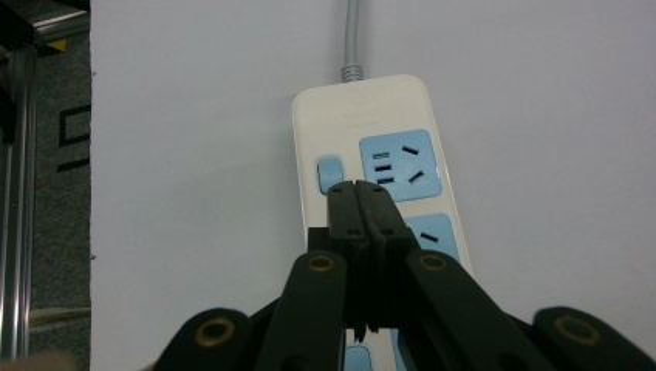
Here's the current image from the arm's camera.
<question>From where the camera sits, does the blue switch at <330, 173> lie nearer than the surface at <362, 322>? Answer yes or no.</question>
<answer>no</answer>
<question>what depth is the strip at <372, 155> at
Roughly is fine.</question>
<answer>It's about 16 cm away.</answer>
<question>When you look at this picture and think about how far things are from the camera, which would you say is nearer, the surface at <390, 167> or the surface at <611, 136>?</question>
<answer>The surface at <390, 167>.</answer>
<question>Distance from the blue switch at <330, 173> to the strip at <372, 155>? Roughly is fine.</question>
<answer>Around 2 cm, point to point.</answer>
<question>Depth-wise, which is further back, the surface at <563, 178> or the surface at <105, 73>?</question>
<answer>Farther: the surface at <105, 73></answer>
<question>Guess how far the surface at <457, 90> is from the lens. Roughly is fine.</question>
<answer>Maybe 20 cm.</answer>
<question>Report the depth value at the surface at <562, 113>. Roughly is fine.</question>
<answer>Approximately 19 cm.</answer>
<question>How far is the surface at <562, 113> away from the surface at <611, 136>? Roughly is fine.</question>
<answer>Looks like 3 cm.</answer>
